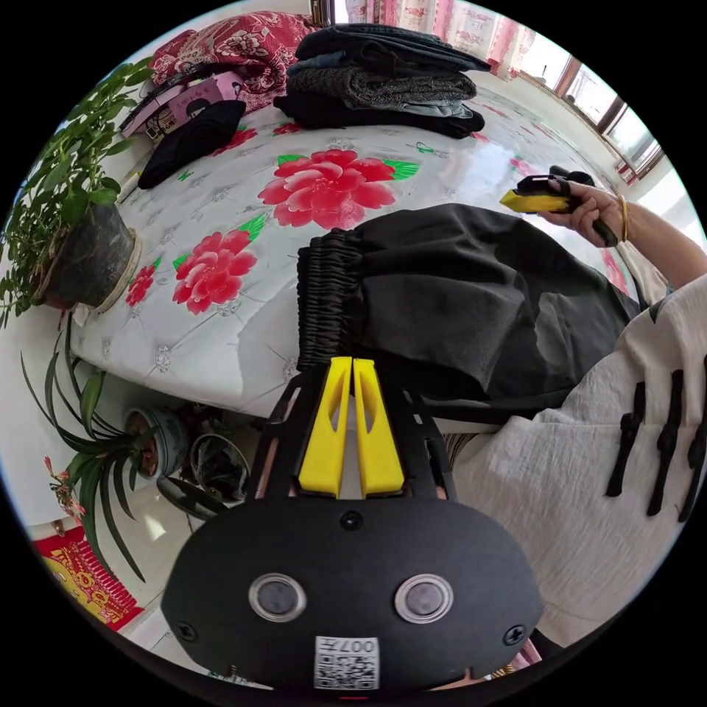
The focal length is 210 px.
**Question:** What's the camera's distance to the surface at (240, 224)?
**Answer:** 250 millimeters

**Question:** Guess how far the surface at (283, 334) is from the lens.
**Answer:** 220 millimeters

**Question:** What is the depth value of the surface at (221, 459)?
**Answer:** 809 millimeters

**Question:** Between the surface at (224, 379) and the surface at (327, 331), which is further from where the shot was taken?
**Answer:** the surface at (224, 379)

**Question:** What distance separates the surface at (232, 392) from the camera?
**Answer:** 217 millimeters

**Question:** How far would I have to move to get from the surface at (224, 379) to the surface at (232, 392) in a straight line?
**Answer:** 17 millimeters

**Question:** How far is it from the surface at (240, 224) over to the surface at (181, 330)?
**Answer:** 181 millimeters

